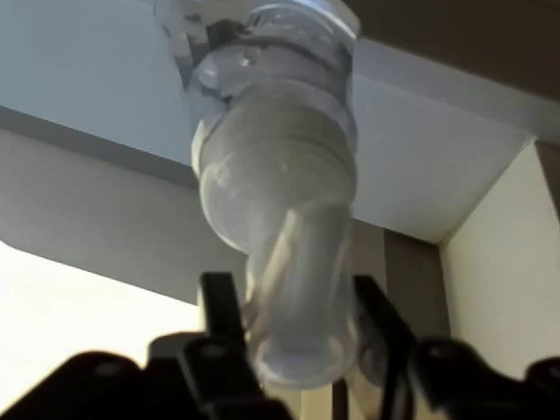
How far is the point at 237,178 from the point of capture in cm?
18.9

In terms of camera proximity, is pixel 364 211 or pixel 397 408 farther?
pixel 364 211

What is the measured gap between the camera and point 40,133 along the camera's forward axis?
1.818 ft

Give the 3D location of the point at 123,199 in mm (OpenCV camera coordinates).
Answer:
(-135, -10, 606)

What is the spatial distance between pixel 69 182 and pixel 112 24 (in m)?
0.291

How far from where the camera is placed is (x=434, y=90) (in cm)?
34.7

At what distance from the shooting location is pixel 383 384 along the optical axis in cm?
14.5

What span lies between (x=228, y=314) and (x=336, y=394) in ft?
0.840

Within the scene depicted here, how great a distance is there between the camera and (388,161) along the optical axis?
379 mm

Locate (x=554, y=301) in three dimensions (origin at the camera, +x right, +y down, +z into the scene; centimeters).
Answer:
(10.8, 3.7, 30.9)

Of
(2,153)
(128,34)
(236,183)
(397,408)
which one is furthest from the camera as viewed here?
(2,153)

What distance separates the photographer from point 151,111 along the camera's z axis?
362 mm

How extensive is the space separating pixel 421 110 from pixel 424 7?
0.054m

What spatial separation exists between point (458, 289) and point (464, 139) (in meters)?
0.078

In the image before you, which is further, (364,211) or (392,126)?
(364,211)

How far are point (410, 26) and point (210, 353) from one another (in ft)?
0.852

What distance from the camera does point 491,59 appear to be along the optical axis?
357 mm

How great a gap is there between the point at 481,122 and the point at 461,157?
2.3cm

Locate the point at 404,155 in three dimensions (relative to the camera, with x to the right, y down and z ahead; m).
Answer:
(0.060, -0.027, 0.375)

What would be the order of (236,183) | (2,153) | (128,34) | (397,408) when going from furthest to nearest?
(2,153), (128,34), (236,183), (397,408)

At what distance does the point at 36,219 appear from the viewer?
0.630 meters

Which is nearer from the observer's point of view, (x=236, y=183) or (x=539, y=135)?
(x=236, y=183)

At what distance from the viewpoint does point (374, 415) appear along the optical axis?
0.149 meters
